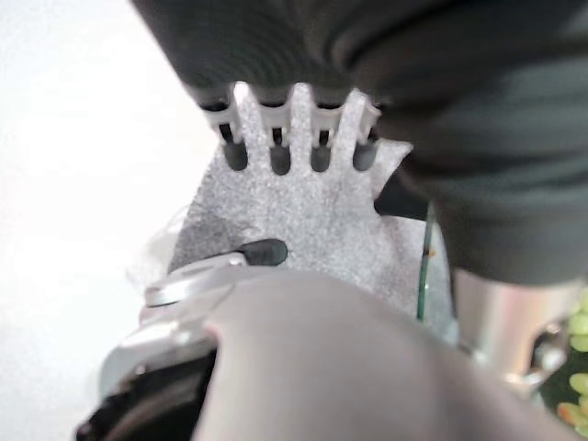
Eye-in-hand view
### Depth to the spot at [39, 266], please. Use inches. No need to be exact. Spell it out.
twenty-four inches

### quick q: the spot at [44, 283] under 10 inches from the cam? Yes or no?
no

### What's the depth of the spot at [191, 316] in this frame in inches? No need to be exact. Spell it out.
eight inches

### farther from camera: the spot at [328, 74] than the spot at [194, 386]? Yes or no?
no

### What's the distance to the spot at [256, 333] from the camera position in inches? No need to be exact. Spell it out.
six inches

